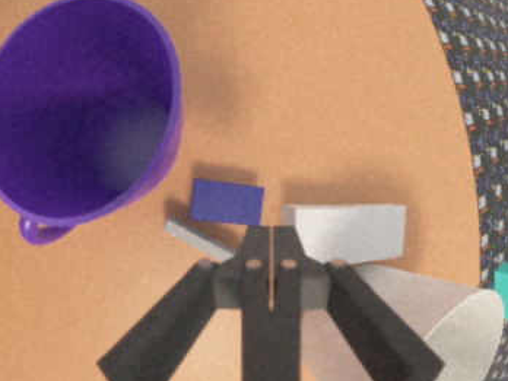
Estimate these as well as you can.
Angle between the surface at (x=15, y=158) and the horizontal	89 deg
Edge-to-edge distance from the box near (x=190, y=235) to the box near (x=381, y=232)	1.3 in
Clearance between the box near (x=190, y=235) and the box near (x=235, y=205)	0.3 in
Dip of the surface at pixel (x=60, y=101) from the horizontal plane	87 deg
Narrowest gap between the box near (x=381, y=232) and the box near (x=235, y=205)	0.9 in
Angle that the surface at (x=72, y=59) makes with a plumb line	2 deg
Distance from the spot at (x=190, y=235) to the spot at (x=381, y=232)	6.2 in
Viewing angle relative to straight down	13 deg
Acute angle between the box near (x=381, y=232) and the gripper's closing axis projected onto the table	2 deg
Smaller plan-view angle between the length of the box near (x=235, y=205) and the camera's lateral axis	7 deg
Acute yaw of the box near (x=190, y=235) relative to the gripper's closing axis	30 deg
